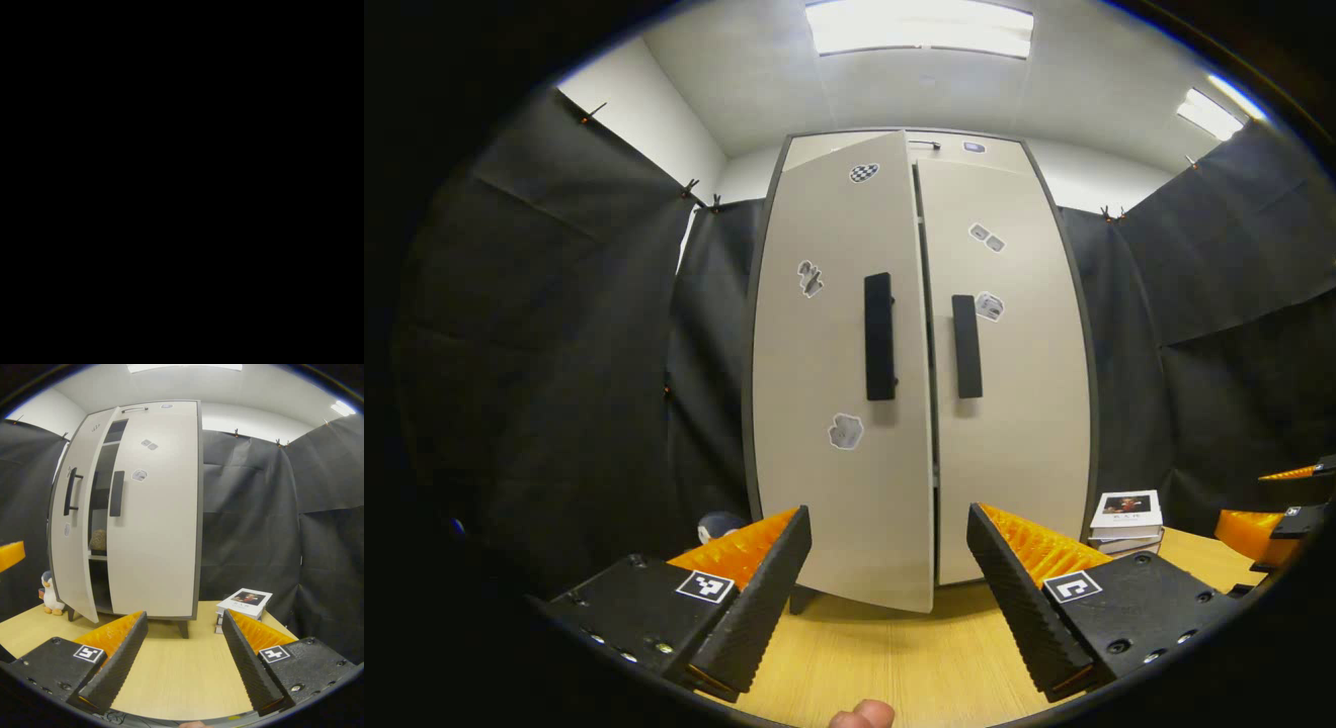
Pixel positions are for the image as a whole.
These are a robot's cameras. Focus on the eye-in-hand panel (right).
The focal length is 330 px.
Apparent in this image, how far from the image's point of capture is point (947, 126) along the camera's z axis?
1.587m

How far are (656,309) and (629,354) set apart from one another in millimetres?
209

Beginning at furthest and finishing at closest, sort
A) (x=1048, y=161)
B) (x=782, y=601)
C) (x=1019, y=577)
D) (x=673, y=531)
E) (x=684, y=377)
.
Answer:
1. (x=1048, y=161)
2. (x=684, y=377)
3. (x=673, y=531)
4. (x=782, y=601)
5. (x=1019, y=577)

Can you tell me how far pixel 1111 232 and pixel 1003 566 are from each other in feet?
3.892

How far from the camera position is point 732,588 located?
0.226 ft

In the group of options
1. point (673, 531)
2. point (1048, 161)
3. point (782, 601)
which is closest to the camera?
point (782, 601)

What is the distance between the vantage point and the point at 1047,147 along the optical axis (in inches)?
56.26

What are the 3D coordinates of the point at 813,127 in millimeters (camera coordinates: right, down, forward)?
(-356, -1894, 1705)

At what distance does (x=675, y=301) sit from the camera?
0.996 meters

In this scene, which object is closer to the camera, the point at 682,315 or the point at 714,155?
the point at 682,315

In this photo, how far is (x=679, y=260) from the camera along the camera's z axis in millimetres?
1005

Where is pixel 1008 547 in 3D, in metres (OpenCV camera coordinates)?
(0.056, 0.079, 0.092)

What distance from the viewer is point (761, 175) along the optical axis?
1782mm

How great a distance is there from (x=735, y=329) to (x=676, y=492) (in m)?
0.606

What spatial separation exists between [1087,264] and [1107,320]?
0.210m

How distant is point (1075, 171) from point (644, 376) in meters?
2.575

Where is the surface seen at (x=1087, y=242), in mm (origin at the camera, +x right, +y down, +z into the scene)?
(735, -452, 749)

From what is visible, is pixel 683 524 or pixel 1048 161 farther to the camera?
pixel 1048 161

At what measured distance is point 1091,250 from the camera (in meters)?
0.744

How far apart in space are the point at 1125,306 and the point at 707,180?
247.4 cm

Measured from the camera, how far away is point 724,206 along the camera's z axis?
3.659 feet

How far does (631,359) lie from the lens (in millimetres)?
752
